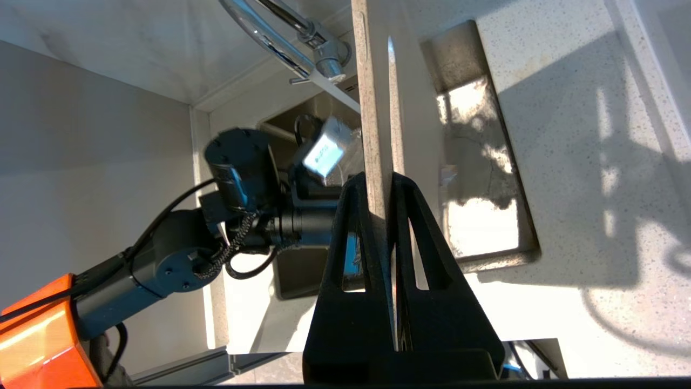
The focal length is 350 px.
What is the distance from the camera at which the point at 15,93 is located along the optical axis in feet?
2.03

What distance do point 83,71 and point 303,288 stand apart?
668 millimetres

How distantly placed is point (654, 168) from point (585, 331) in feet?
0.71

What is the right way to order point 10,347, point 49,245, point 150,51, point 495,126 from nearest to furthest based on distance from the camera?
1. point 10,347
2. point 495,126
3. point 49,245
4. point 150,51

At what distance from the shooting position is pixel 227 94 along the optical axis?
85.8cm

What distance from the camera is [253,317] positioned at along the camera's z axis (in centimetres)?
75.1

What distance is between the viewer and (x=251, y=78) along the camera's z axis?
804 mm

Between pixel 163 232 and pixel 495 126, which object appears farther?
pixel 495 126

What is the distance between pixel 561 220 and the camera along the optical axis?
0.45 meters

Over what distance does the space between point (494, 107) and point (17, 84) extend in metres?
0.84

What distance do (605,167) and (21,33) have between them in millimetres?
974

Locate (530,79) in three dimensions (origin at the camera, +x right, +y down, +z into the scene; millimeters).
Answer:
(258, -160, 476)

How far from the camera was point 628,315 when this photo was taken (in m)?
0.41

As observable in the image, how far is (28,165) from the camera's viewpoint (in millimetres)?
602

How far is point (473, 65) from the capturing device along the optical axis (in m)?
0.59

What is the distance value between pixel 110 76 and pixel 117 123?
0.11m

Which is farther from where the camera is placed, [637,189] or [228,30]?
[228,30]

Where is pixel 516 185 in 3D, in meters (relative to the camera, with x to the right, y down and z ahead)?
(0.246, -0.013, 0.492)

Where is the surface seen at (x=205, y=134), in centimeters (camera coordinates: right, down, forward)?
(-37.1, -15.8, 90.8)

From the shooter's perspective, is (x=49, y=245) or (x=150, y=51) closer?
(x=49, y=245)

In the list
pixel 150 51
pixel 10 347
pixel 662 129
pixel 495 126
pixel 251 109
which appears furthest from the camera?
pixel 251 109

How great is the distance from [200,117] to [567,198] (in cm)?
84.8

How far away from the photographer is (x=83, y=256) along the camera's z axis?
624 millimetres
